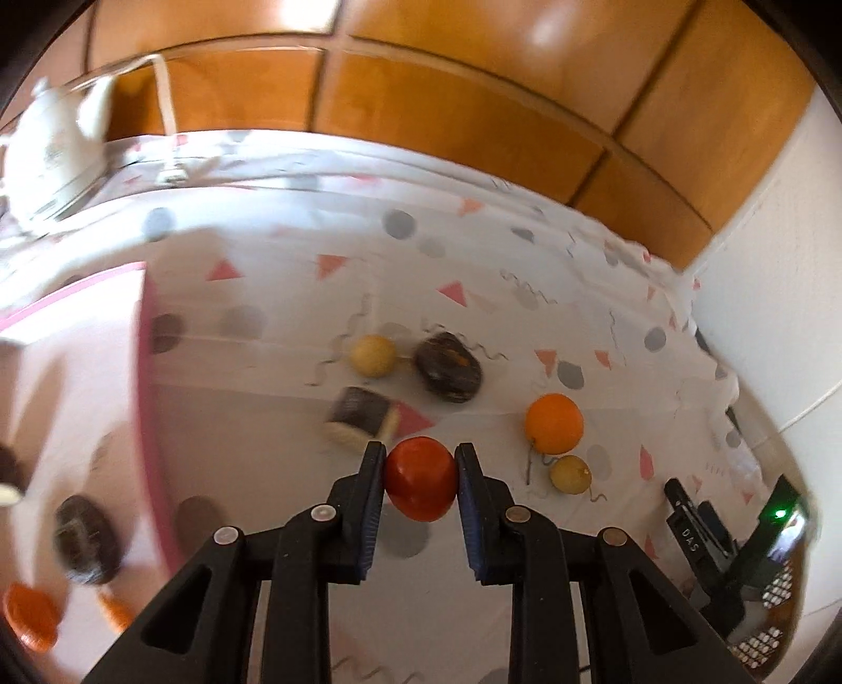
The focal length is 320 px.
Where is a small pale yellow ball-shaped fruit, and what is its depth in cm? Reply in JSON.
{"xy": [372, 355], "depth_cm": 18.2}
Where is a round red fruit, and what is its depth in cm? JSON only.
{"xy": [420, 485], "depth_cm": 10.1}
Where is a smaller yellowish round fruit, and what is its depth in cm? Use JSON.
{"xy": [570, 474], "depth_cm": 18.0}
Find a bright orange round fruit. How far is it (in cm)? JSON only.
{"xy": [554, 424], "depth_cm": 18.4}
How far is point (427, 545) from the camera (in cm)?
14.8
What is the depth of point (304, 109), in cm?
27.4
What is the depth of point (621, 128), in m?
0.290
